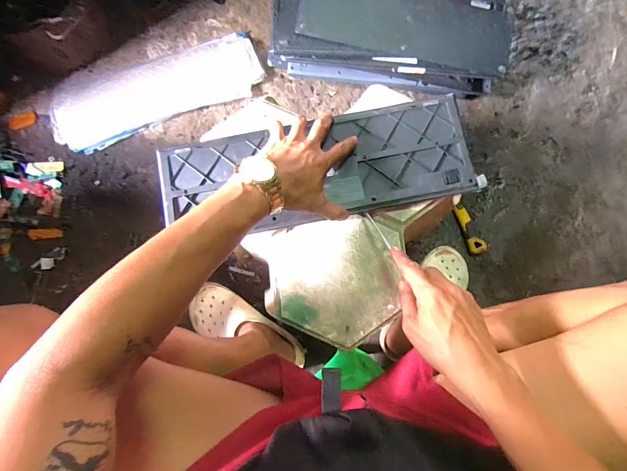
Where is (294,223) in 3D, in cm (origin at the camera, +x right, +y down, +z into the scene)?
(-2.8, -1.7, 46.6)

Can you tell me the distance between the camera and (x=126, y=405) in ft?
1.118

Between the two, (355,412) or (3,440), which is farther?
(355,412)

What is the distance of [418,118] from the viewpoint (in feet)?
1.601

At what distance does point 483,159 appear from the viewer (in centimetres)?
77.7

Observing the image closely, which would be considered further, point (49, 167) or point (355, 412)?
point (49, 167)

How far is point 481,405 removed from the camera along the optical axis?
0.307m

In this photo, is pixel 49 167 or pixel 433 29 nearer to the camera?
pixel 433 29

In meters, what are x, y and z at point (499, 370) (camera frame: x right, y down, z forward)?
(0.178, 0.129, 0.316)

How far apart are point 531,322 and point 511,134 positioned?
52.9cm

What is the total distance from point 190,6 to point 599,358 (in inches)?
39.18

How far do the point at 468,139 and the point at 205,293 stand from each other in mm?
690

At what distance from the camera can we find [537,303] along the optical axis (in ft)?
1.423

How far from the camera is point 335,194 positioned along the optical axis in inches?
18.37

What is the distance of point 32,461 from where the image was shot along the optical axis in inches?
7.42

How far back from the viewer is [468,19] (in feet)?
2.106

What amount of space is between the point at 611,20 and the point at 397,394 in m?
1.029

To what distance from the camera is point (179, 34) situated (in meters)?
0.773

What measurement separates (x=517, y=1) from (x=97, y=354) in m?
1.094

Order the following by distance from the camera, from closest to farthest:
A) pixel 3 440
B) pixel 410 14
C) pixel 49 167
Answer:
pixel 3 440 → pixel 410 14 → pixel 49 167

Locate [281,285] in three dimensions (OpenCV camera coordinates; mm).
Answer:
(-46, 72, 481)

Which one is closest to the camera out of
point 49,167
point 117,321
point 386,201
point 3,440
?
point 3,440

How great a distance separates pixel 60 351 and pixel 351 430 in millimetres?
284
